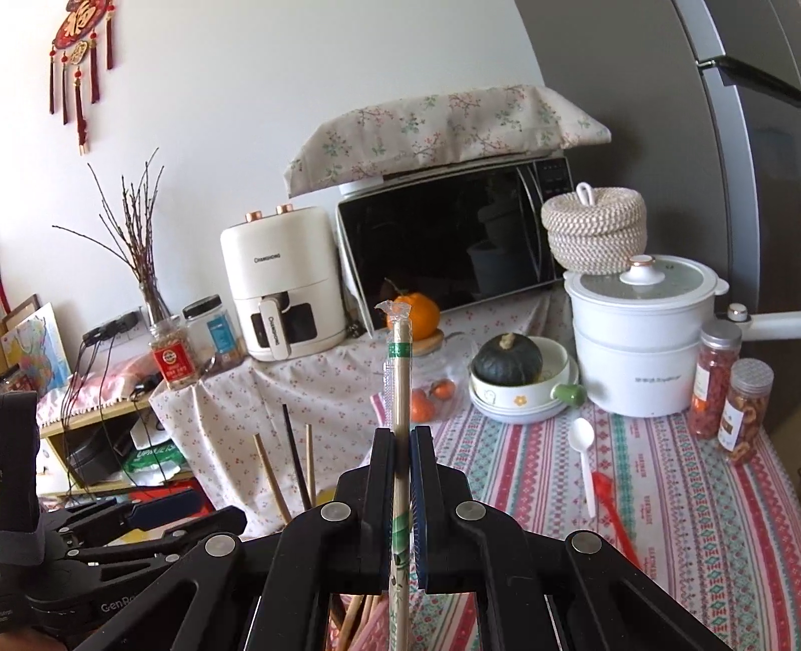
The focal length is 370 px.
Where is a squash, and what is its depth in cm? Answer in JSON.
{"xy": [510, 360], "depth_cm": 51.2}
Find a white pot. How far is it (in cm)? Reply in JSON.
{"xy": [638, 322], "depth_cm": 38.0}
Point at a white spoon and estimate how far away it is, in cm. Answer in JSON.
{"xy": [582, 434], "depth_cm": 44.3}
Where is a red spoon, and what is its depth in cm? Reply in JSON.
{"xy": [605, 486], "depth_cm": 36.2}
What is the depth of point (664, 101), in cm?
46.0
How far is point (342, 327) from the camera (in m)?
0.775
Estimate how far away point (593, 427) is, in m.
0.462
